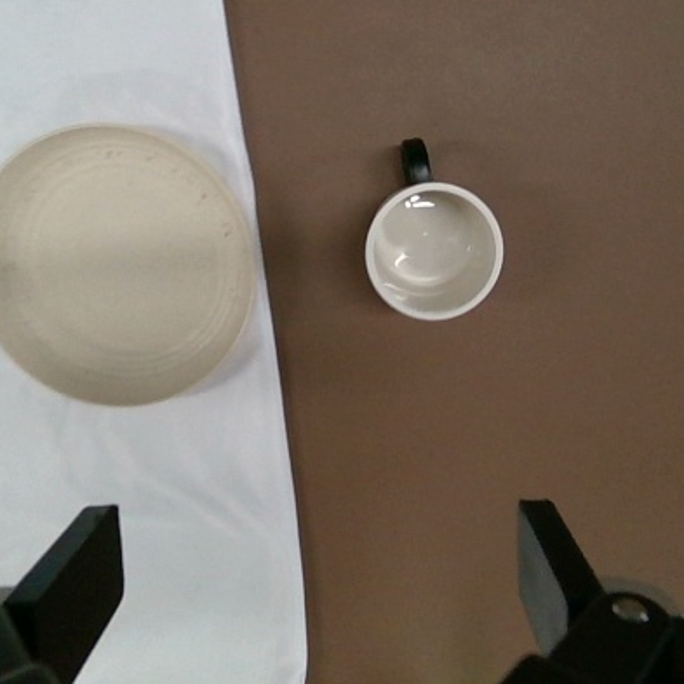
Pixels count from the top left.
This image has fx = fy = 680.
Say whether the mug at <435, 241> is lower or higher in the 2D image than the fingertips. higher
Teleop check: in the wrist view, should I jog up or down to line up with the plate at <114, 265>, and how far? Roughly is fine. up: 2 centimeters
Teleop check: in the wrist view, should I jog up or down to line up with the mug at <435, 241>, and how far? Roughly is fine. up: 4 centimeters
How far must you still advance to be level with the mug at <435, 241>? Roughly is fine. 39 centimeters
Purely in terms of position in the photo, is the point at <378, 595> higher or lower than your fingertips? lower
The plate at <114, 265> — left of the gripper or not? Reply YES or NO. YES
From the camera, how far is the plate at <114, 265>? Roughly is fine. 55 centimeters
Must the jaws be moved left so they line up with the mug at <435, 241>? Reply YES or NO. NO
